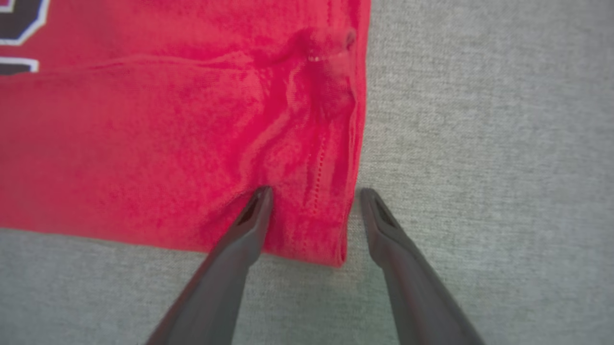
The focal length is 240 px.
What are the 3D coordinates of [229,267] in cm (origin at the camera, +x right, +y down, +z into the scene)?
(-2.2, 2.8, 6.8)

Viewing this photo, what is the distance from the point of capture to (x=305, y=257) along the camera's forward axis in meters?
0.099

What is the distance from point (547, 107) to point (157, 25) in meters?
0.165

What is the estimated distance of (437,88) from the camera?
9.3 centimetres

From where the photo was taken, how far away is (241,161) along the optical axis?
3.85 inches

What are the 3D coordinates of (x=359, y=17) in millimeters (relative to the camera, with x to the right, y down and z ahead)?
(21, -59, 89)

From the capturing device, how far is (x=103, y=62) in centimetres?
9.8

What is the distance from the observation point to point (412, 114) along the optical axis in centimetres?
9.4

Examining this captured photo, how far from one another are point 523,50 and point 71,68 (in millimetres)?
193

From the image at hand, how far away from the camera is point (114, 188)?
0.334 feet

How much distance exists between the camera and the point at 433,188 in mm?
96

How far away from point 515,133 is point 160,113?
147 millimetres

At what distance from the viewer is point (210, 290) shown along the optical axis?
6.1 cm

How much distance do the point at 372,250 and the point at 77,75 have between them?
5.67 inches

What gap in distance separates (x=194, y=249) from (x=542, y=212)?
150 millimetres

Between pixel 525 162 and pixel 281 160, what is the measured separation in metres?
0.100

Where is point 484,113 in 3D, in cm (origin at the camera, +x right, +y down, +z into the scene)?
(7.2, -2.3, 9.3)

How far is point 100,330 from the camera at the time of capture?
0.114m
